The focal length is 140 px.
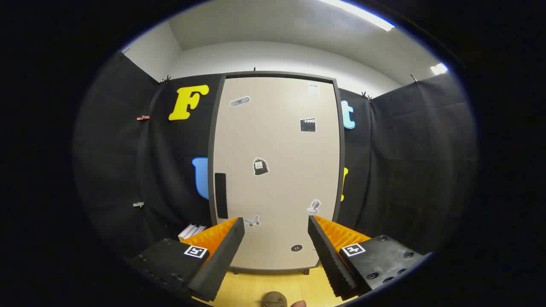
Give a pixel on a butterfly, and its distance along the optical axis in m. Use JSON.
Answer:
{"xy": [251, 222], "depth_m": 0.370}

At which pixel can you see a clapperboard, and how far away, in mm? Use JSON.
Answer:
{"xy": [308, 124], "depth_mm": 381}

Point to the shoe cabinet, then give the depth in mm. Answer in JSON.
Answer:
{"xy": [275, 170], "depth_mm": 375}

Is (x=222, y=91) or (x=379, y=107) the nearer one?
(x=222, y=91)

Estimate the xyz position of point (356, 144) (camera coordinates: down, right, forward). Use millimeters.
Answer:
(-126, 613, 944)

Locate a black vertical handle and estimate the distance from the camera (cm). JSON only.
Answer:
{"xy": [220, 195], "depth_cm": 36.8}

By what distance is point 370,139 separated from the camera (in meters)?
0.97

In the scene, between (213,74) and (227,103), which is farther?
(213,74)

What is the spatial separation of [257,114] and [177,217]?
94.7 centimetres

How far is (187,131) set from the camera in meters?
0.76

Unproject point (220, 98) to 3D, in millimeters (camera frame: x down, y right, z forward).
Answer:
(-220, -177, 379)

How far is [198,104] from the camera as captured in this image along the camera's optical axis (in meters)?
0.78

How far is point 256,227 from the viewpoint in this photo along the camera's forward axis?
371 millimetres

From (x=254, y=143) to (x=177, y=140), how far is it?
70.3 cm

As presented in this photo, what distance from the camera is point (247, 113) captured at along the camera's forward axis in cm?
37.6

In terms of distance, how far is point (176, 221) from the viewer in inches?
27.76

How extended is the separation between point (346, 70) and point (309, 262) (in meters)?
1.83

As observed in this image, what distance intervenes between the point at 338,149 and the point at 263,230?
356 millimetres

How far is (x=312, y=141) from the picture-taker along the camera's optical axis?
0.38 meters

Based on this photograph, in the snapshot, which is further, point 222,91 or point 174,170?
point 174,170

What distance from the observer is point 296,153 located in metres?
0.38

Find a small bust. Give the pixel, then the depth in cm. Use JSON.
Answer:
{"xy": [314, 207], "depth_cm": 37.9}
